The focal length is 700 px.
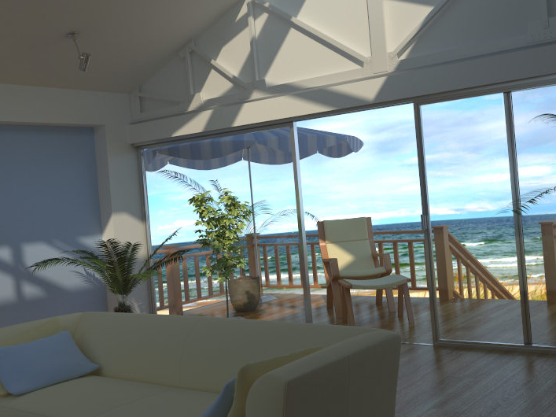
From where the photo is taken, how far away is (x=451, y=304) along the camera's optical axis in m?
5.48

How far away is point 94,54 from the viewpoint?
22.0 ft

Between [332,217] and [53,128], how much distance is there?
647 cm

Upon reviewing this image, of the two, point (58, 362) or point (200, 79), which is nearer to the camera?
point (58, 362)

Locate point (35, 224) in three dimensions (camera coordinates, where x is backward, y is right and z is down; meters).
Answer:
(-7.02, -2.39, 0.16)

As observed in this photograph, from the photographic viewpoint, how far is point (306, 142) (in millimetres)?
7674

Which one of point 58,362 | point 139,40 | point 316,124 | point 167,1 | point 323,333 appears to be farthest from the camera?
point 316,124

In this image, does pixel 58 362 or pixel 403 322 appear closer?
pixel 58 362

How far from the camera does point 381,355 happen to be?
10.1 ft

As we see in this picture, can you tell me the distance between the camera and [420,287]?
789cm

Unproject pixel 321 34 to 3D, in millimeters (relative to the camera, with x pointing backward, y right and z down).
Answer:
(-6050, 379, -1523)

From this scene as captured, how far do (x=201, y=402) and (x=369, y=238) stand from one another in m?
4.86

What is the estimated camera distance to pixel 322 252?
784 cm

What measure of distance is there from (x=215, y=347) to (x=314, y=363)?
106cm

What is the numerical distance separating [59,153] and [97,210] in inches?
29.3

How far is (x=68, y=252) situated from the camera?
22.6ft

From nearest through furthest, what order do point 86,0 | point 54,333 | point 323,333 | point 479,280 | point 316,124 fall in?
1. point 323,333
2. point 54,333
3. point 479,280
4. point 86,0
5. point 316,124

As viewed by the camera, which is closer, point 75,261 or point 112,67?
point 75,261

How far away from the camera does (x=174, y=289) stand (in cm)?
757

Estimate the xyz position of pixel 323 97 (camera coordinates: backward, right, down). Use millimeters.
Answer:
(-6031, 398, -968)

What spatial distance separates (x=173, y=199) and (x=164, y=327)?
142 inches

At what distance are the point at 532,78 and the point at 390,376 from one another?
2.77 meters

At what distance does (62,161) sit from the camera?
729 cm
